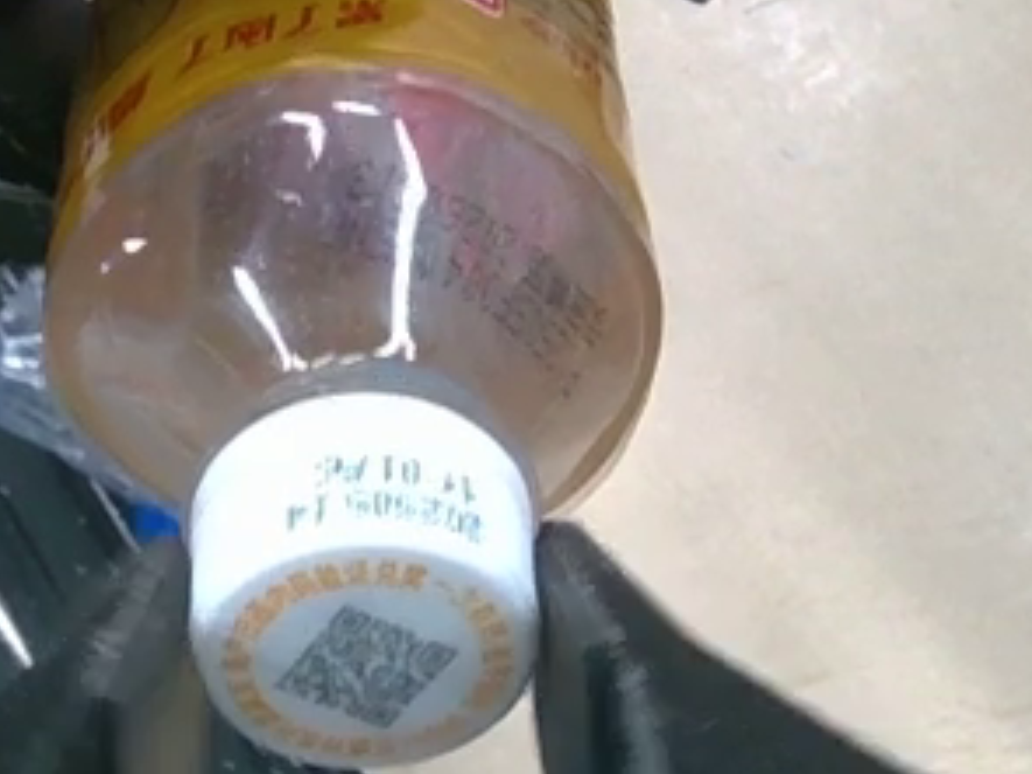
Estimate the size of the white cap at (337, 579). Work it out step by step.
Actual span: about 2.8 cm
Edge pixels: (194, 579), (533, 579)
Apparent span = 533 - 194 = 339 px
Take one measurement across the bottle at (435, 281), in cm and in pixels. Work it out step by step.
Actual span: about 6.4 cm
Edge pixels: (61, 201), (659, 329)
Apparent span = sqrt((659 - 61)^2 + (329 - 201)^2) = 612 px
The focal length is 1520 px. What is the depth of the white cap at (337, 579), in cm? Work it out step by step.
Depth = focal length * actual span / apparent span = 1520 * 2.8 / 339 = 12.6 cm
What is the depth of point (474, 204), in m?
0.145
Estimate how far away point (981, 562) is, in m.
0.480
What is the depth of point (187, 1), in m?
0.167
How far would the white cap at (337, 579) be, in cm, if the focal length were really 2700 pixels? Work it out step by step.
Depth = focal length * actual span / apparent span = 2700 * 2.8 / 339 = 22.3 cm
